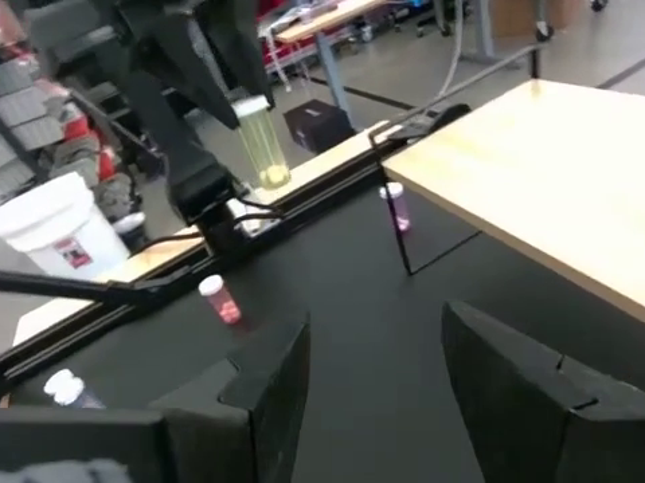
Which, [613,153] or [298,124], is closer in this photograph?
[613,153]

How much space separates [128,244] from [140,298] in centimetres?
216.2

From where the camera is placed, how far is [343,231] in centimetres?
60.4

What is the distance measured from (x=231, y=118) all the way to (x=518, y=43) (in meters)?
3.539

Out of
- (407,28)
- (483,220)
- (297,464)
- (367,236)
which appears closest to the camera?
(483,220)

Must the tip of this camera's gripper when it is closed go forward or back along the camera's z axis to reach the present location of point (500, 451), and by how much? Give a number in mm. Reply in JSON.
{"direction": "back", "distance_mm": 33}

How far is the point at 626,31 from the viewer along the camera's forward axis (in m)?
2.831

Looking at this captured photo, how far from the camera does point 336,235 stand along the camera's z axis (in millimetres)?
602

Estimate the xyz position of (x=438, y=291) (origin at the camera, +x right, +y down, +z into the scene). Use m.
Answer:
(0.124, 0.054, 0.459)

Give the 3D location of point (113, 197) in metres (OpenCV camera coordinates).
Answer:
(-1.265, -0.264, 2.658)

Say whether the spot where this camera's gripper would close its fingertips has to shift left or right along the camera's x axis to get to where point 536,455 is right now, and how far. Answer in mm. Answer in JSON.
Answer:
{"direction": "right", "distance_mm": 19}

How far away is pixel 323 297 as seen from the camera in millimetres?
513

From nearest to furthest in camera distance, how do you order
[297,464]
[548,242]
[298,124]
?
[548,242], [297,464], [298,124]

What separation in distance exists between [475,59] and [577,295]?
10.844 feet

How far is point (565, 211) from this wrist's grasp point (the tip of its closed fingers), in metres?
0.230

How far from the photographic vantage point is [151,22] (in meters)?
0.254

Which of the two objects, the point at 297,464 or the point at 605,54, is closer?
the point at 297,464

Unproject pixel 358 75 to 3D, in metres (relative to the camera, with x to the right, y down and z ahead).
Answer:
(0.318, -1.466, 3.830)

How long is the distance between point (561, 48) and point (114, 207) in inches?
122.96

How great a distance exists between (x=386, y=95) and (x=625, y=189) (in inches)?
124.47

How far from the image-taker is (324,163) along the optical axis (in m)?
0.783

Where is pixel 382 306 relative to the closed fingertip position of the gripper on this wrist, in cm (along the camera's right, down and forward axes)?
(5.2, 5.2, 36.2)

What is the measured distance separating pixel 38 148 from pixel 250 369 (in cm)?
265.8

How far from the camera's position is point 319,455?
1.191 feet

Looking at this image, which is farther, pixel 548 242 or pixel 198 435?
pixel 548 242

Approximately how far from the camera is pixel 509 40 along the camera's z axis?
327.3 cm

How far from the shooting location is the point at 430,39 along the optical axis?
3.966 meters
